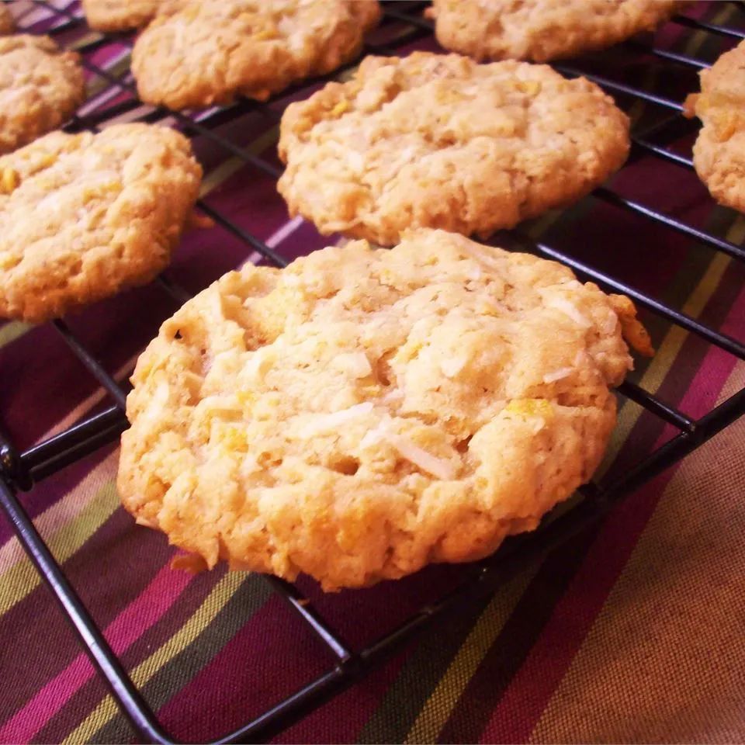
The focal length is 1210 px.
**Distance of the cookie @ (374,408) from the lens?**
It's 164 mm away.

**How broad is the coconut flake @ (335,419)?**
I'd estimate 2 mm.

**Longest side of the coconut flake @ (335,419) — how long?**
Around 10 mm long.

